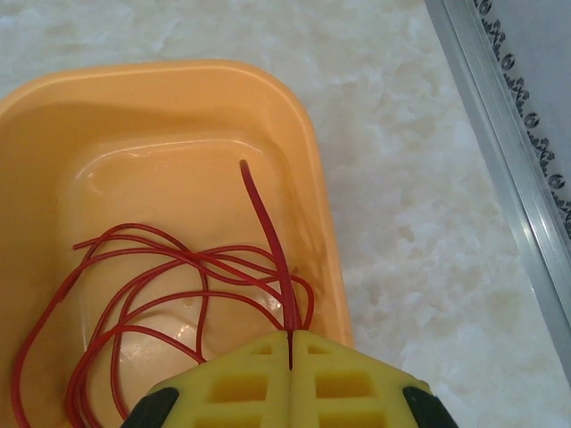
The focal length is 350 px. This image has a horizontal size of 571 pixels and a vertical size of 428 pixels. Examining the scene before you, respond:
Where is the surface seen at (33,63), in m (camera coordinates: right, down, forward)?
(-0.171, -0.104, 0.235)

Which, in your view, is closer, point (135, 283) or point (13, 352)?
point (13, 352)

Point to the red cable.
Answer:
(178, 267)

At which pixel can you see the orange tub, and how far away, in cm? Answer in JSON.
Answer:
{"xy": [160, 81], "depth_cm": 18.2}

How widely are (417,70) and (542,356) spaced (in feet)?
0.741

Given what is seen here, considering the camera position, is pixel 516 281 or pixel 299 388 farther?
pixel 516 281

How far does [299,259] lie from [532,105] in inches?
10.42

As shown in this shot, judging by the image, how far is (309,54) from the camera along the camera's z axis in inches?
10.27

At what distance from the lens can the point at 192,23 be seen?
25.4cm

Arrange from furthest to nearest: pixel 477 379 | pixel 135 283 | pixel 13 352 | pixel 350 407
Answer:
pixel 477 379 → pixel 135 283 → pixel 13 352 → pixel 350 407

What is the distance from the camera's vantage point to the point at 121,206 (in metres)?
0.221

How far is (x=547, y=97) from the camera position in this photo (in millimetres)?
297

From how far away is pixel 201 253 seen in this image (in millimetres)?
219

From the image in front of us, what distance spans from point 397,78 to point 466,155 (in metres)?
0.078

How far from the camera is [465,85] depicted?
11.46 inches

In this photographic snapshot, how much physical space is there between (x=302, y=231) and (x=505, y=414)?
18.5cm

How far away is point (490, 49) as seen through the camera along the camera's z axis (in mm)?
331

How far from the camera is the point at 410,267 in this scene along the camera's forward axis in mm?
242

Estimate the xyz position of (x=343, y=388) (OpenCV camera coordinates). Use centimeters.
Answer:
(1.2, 3.6, 7.3)
